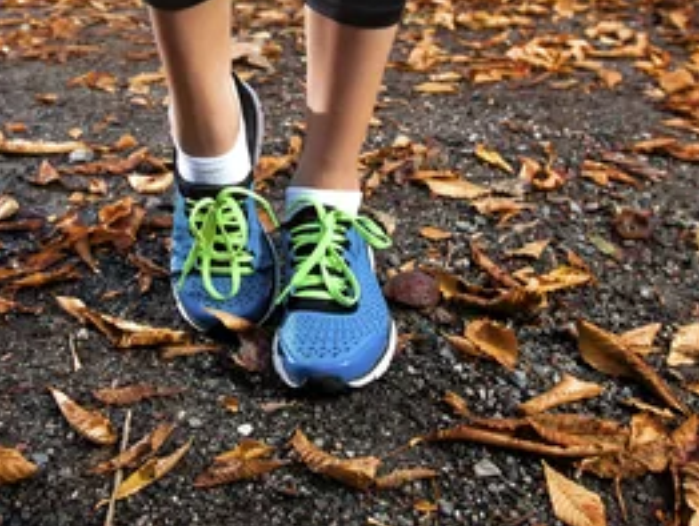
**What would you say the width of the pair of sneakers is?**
17.0cm

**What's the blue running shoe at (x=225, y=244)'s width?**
9.0cm

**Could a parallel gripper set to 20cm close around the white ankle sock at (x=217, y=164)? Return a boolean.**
True

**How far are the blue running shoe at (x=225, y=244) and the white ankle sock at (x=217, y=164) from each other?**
7.3cm

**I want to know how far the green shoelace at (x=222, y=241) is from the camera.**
79.0cm

